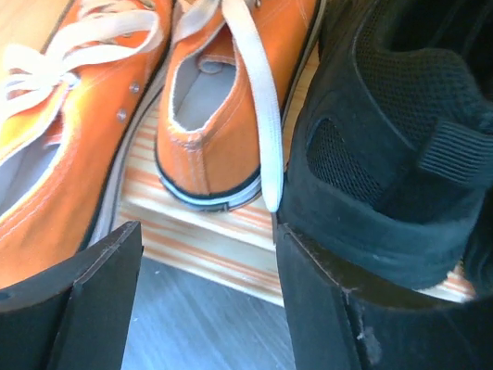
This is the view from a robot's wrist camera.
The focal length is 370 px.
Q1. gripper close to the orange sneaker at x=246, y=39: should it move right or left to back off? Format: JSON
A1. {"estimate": "left"}

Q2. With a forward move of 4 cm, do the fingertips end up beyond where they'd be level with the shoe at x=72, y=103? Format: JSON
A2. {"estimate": false}

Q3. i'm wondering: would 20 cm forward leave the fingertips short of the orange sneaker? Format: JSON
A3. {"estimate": false}

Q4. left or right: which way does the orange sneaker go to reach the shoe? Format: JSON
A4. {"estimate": "left"}

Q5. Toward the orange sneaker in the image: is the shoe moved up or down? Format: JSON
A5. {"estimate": "up"}

